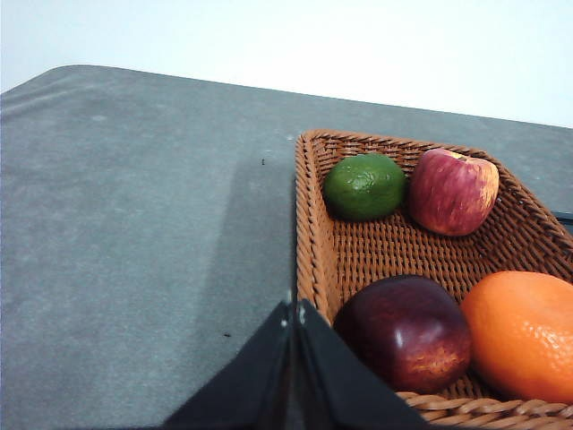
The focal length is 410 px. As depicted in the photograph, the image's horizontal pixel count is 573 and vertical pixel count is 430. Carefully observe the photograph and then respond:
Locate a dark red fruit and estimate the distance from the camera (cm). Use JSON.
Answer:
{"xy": [402, 333], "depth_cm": 19.1}

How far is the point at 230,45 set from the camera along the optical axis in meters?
0.67

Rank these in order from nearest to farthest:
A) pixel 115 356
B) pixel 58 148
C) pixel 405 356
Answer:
pixel 405 356, pixel 115 356, pixel 58 148

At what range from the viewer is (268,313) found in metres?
0.28

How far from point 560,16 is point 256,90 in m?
0.50

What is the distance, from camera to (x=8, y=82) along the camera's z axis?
2.317 ft

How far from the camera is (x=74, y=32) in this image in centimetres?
66.3

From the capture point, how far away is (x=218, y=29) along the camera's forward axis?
2.155ft

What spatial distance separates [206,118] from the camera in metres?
0.56

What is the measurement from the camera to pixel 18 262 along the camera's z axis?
28.7 centimetres

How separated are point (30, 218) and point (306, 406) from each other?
0.32m

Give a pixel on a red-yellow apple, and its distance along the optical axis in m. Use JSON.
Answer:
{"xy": [454, 191], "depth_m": 0.327}

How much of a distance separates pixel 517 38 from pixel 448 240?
18.90 inches

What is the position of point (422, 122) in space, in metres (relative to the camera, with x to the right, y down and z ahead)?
(0.204, -0.152, 0.671)

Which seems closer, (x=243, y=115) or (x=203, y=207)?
(x=203, y=207)

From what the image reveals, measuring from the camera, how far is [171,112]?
22.04 inches

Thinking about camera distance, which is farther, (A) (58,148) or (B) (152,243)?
(A) (58,148)

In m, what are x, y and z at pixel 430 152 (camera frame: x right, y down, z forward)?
(0.115, -0.054, 0.356)

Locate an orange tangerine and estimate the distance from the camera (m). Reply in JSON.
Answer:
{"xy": [524, 333], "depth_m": 0.205}

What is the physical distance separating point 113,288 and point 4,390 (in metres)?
0.09
